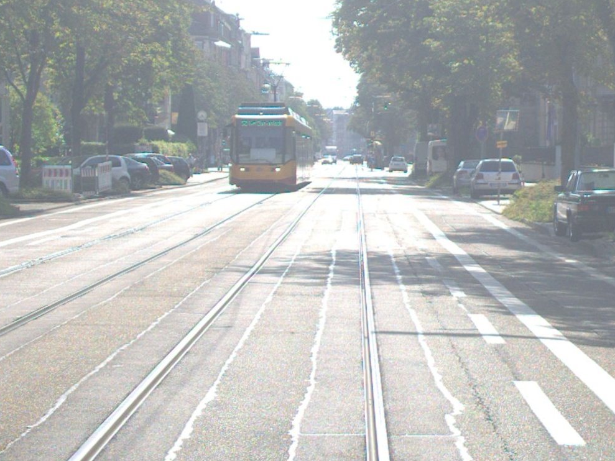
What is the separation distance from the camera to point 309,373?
14.6 metres

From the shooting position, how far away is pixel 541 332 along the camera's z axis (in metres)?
18.2

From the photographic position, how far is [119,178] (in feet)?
246

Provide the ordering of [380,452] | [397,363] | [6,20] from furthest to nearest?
[6,20], [397,363], [380,452]

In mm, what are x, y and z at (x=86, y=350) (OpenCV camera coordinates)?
(-1650, 890, 15973)

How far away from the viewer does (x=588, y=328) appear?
1907cm

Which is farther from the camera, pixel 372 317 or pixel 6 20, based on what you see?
pixel 6 20

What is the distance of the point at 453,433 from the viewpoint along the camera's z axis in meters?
11.6

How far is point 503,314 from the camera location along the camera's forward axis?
2034 centimetres

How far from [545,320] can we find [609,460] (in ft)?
30.0

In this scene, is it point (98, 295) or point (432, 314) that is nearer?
point (432, 314)

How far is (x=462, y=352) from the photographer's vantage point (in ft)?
53.1

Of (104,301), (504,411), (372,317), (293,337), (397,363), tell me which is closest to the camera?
(504,411)

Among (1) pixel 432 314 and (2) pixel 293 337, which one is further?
(1) pixel 432 314

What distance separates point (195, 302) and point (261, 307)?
80 cm

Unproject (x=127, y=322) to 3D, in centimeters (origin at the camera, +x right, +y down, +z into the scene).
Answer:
(-156, 80, 1861)

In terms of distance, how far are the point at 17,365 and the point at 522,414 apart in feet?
13.7

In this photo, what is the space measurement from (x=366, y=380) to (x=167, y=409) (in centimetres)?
203

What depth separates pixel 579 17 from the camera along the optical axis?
42.7 meters

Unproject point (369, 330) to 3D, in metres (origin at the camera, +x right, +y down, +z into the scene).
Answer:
(0.52, 0.84, 17.94)

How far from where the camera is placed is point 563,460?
10547 mm

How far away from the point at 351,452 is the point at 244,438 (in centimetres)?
84

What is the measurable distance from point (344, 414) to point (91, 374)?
2.67m
